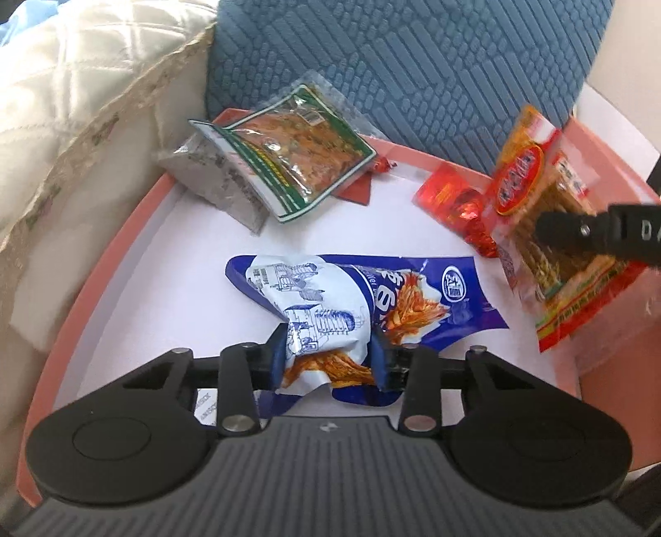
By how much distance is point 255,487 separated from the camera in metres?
0.04

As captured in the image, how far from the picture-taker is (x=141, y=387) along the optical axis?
0.232ft

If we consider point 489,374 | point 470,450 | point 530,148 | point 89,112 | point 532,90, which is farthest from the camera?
point 532,90

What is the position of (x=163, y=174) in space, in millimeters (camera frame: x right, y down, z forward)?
(-116, -60, 186)

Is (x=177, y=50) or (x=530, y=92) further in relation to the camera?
(x=530, y=92)

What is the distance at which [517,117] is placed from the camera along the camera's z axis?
0.741ft

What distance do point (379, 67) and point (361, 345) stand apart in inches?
8.48

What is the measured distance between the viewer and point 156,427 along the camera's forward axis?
52 millimetres

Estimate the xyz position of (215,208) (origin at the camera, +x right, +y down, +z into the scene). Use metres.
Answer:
(-0.077, -0.034, 0.192)

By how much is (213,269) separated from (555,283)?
0.625ft

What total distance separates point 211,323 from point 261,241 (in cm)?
6.0

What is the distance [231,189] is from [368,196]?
10.6cm

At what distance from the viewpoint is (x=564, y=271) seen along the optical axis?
0.431ft

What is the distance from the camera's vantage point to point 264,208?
0.20 meters

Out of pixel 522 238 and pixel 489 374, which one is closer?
pixel 489 374

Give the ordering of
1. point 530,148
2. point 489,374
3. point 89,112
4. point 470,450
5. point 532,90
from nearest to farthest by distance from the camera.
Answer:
1. point 470,450
2. point 489,374
3. point 89,112
4. point 530,148
5. point 532,90

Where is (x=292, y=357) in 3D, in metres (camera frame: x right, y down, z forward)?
(-0.017, 0.040, 0.125)

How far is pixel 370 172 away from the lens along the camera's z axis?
256mm

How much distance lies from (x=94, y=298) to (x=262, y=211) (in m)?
0.12

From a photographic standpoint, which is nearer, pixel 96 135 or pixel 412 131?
pixel 96 135

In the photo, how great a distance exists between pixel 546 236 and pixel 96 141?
0.808 ft

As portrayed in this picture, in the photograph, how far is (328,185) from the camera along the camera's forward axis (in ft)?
0.72

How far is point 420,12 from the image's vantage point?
0.585 feet
